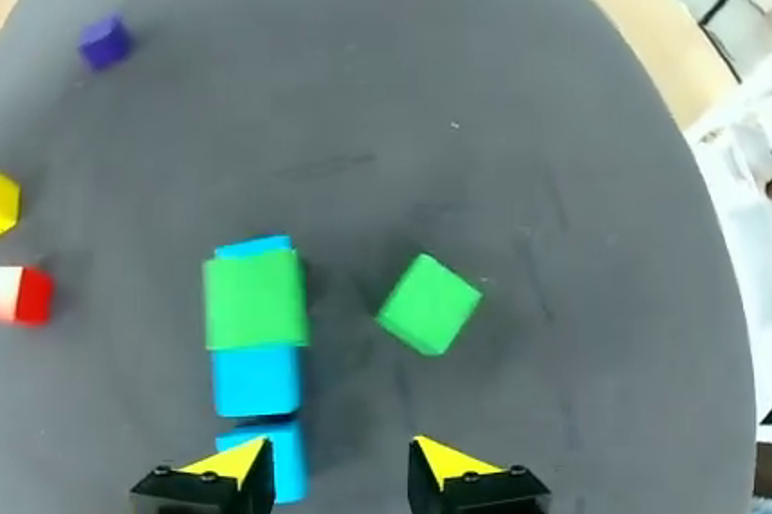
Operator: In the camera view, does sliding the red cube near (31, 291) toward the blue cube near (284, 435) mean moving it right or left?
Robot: Right
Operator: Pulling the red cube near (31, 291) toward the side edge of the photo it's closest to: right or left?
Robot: Left
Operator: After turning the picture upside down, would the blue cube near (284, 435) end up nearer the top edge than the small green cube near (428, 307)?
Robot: Yes
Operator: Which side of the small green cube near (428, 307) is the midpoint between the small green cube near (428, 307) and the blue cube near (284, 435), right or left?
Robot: Left
